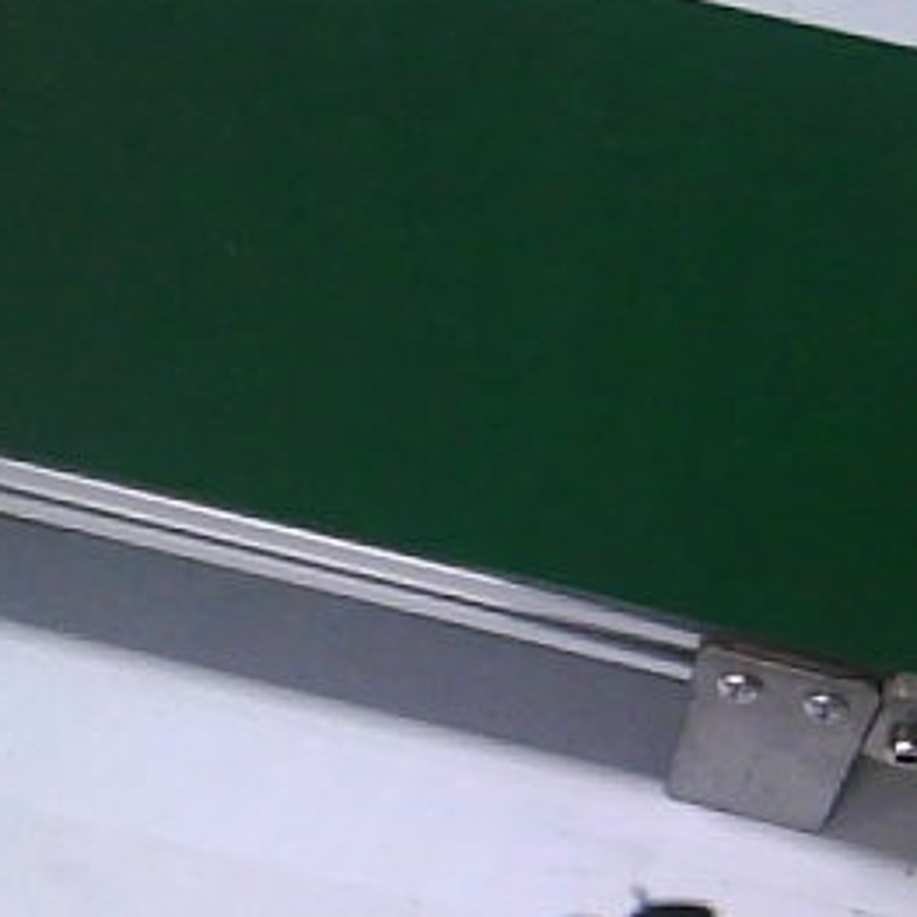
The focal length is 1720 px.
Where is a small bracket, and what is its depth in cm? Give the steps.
Location: (775, 722)
Edge pixels: (689, 717), (855, 758)
Size in pixels = sqrt((855 - 689)^2 + (758 - 717)^2) = 171 px
Physical size ≈ 3.2 cm
Distance = focal length * physical size / size in pixels = 1720 * 3.2 / 171 = 32.2 cm
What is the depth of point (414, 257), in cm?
33.8
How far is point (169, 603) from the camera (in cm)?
37.7
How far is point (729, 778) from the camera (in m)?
0.34
